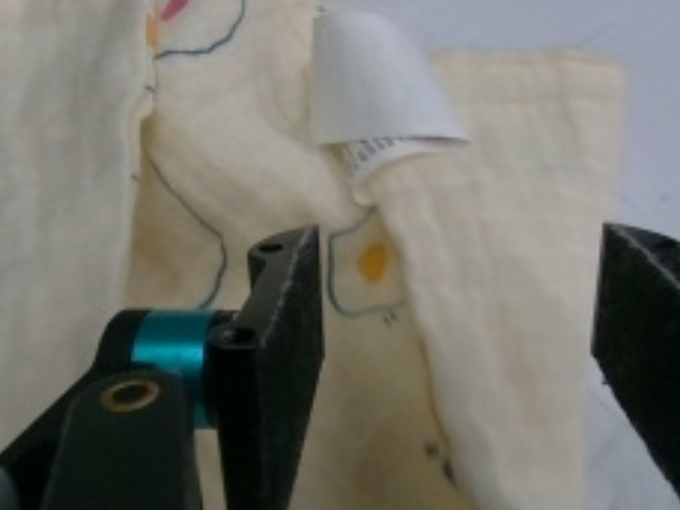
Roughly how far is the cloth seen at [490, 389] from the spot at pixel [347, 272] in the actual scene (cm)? around 3.9 centimetres
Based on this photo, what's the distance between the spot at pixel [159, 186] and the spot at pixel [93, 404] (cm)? around 9.0 centimetres
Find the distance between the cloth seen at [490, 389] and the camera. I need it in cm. around 12.4 centimetres
